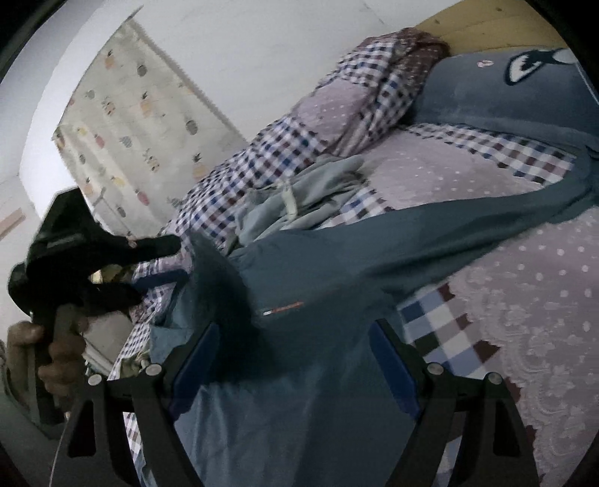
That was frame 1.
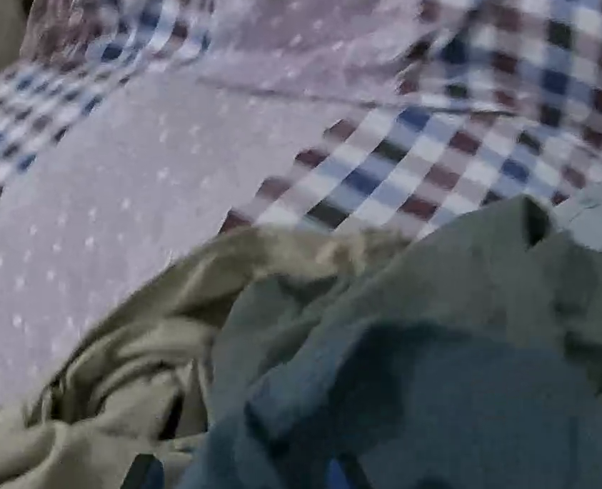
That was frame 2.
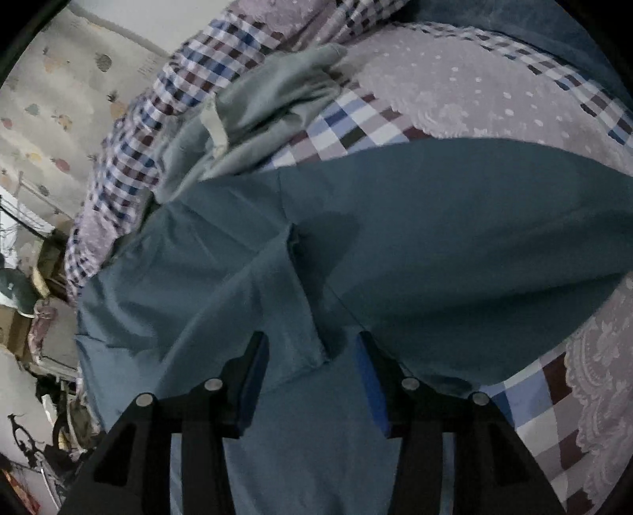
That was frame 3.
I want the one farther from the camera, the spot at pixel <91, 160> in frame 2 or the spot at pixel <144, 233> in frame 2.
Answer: The spot at pixel <91, 160> in frame 2 is further away.
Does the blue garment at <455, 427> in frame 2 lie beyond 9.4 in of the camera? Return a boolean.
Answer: False
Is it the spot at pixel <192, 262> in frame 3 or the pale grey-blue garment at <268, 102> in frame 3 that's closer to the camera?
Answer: It looks like the spot at pixel <192, 262> in frame 3 is nearer.
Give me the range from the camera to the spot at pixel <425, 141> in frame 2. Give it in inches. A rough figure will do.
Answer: I'd say 15 in.
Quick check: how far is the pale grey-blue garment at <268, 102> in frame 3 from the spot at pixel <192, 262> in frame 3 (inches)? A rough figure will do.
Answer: roughly 8 in
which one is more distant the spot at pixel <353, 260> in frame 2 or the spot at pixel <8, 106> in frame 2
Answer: The spot at pixel <8, 106> in frame 2 is the more distant one.
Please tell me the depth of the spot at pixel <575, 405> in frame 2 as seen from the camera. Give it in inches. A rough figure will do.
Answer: 5 in from the camera.
